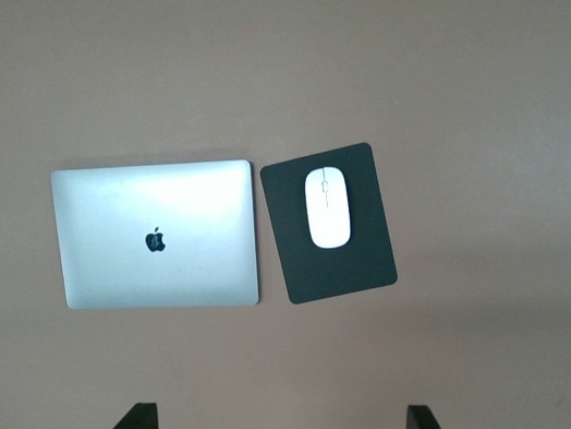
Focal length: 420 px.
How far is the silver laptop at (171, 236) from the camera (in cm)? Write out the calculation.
Actual span ≈ 30.3 cm
Endpoints: (59, 243), (254, 232)
Apparent span = √((254 − 59)² + (243 − 232)²) = 195 px
Depth = focal length × actual span / apparent span = 420 × 30.3 / 195 = 65.3 cm
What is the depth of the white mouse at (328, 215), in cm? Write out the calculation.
Actual span ≈ 11.3 cm
Endpoints: (323, 167), (332, 247)
Apparent span = √((332 − 323)² + (247 − 167)²) = 81 px
Depth = focal length × actual span / apparent span = 420 × 11.3 / 81 = 58.6 cm
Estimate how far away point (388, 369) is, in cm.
64.5
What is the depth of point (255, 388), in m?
0.662
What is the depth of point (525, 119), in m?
0.582
